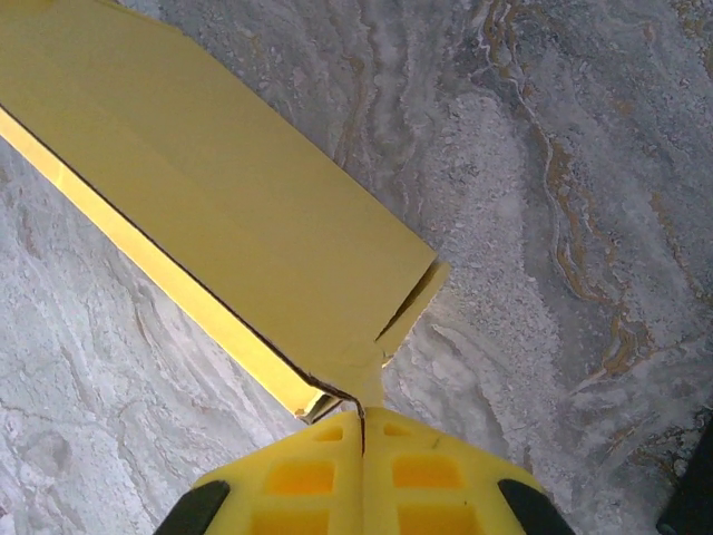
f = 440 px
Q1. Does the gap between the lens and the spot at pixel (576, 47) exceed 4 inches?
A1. Yep

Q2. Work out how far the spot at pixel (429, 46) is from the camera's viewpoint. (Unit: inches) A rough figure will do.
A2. Close to 9 inches.

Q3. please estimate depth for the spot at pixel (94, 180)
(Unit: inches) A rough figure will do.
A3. 5 inches or so.

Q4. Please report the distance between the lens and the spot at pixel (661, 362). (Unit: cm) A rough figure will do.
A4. 22 centimeters, roughly.

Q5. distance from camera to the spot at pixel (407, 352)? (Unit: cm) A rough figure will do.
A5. It's about 24 centimeters away.

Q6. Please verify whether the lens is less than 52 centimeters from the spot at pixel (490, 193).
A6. Yep

